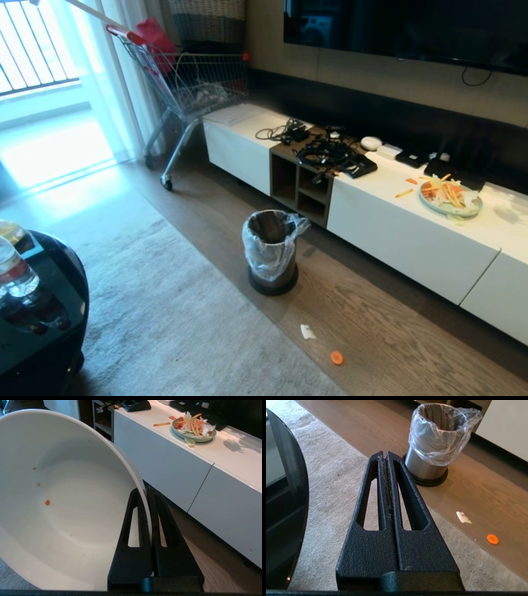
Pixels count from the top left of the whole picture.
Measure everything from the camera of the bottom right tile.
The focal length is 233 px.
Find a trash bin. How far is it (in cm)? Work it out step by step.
Position in the image: (436, 439)
Edge pixels: (410, 424), (459, 453)
Size in the image = √((459 − 410)² + (453 − 424)²) = 57 px
Actual size ≈ 21.8 cm
Depth = focal length × actual size ÷ size in the image = 233 × 21.8 ÷ 57 = 89.1 cm
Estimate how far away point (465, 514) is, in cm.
98.6
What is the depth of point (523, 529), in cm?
95.2
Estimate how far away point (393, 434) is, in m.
1.342
